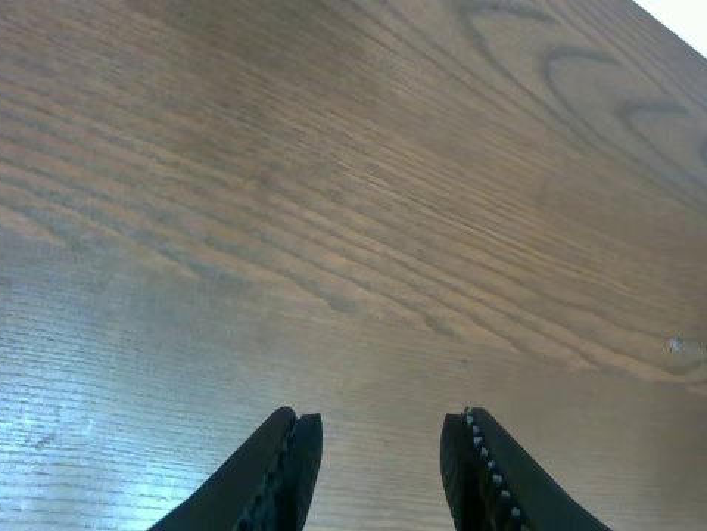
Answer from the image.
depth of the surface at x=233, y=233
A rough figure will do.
The estimated depth of the surface at x=233, y=233 from the camera is 31 cm.
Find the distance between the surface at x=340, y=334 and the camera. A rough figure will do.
The surface at x=340, y=334 sits 34 cm from the camera.
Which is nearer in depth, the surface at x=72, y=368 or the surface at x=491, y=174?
In the comparison between the surface at x=72, y=368 and the surface at x=491, y=174, the closer to the camera is the surface at x=72, y=368.
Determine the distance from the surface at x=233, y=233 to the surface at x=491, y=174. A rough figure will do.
Taking depth into account, the surface at x=233, y=233 and the surface at x=491, y=174 are 21 cm apart.
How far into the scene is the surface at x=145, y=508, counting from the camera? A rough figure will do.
In camera coordinates, the surface at x=145, y=508 has a depth of 30 cm.
